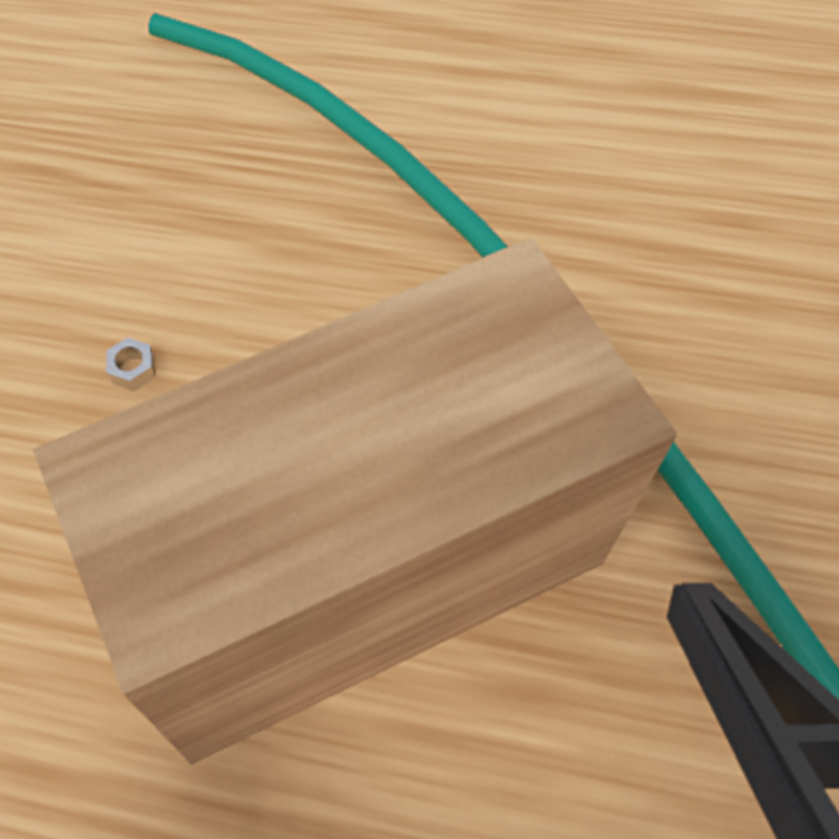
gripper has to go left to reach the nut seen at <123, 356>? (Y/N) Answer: Y.
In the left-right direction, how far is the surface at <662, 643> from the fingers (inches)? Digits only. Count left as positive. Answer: -2.7
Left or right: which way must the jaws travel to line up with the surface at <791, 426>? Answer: right
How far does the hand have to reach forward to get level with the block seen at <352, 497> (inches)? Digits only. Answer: 1.1
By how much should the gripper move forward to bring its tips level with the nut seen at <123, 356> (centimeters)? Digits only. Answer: 10.7
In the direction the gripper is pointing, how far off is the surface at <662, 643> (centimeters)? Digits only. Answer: 4.7
